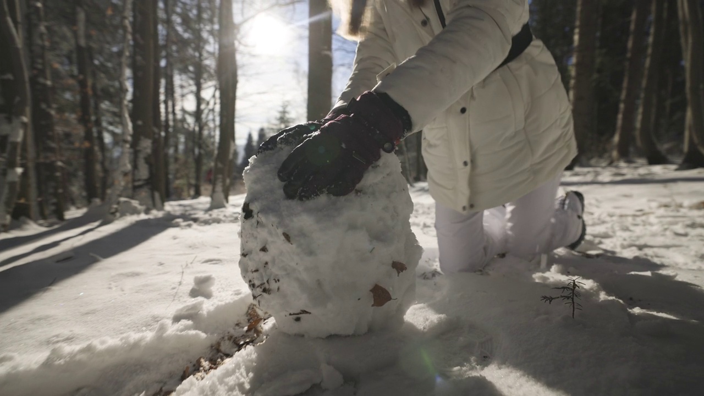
which is deeper the winter boot or the large snow ball
Reply in plain English. Answer: The winter boot is the more distant one.
Pixel (526, 141) is it farther from camera than the white snow pant? Answer: No.
Given pixel (476, 171) and pixel (308, 266), return the one closer to the camera. Reply in plain English. Answer: It's pixel (308, 266).
What distance is pixel (664, 328) from the camera at? Reply in plain English. Answer: Maybe 72.9cm.
